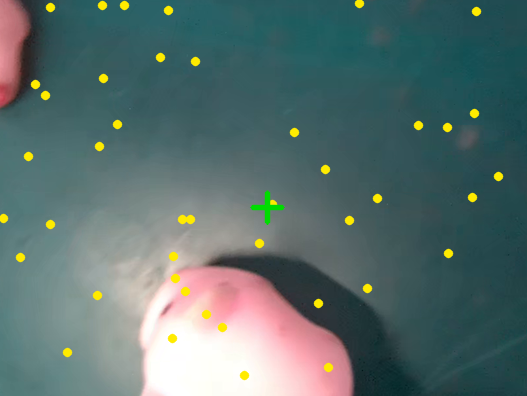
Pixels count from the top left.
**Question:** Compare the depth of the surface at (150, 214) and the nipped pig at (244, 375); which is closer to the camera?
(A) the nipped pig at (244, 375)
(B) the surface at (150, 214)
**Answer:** A

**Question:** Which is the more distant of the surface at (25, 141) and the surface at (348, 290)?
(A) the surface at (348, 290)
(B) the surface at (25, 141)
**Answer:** B

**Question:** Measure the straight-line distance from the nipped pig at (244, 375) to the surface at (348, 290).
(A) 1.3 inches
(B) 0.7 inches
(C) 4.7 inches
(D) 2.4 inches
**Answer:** A

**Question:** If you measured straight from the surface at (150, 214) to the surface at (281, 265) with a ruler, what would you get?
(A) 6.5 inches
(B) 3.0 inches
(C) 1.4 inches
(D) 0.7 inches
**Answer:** C

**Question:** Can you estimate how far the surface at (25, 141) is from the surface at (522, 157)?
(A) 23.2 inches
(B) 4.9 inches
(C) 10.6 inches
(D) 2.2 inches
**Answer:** B

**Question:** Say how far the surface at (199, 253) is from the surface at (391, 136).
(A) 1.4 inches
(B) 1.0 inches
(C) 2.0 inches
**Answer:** C

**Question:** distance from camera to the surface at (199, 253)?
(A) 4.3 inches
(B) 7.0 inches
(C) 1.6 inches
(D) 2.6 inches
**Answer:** A

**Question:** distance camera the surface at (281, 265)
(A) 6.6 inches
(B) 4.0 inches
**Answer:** B

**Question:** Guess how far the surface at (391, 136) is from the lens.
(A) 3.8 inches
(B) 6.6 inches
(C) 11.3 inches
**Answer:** A

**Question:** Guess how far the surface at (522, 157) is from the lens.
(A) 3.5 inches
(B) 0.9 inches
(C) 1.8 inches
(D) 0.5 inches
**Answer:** A

